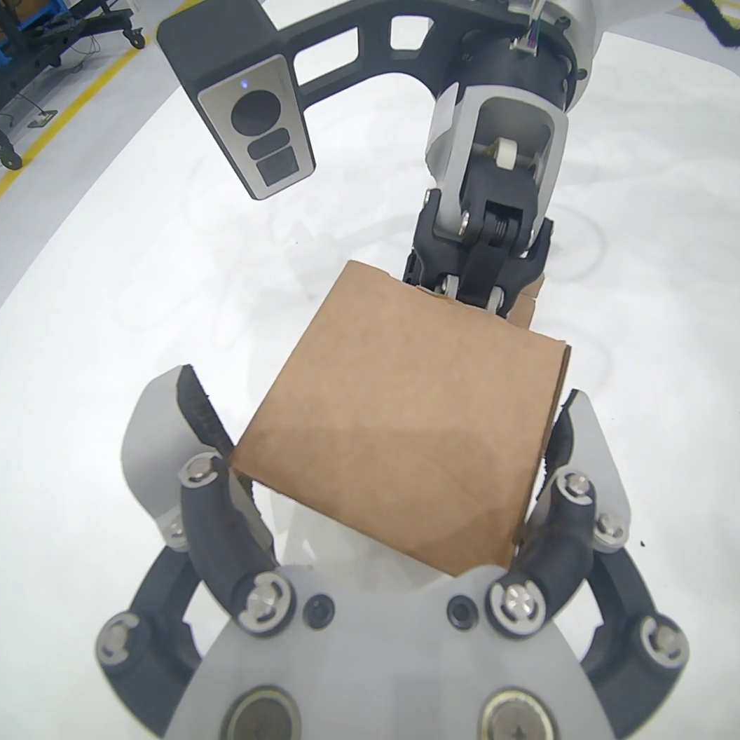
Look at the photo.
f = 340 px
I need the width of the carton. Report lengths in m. 0.08 m
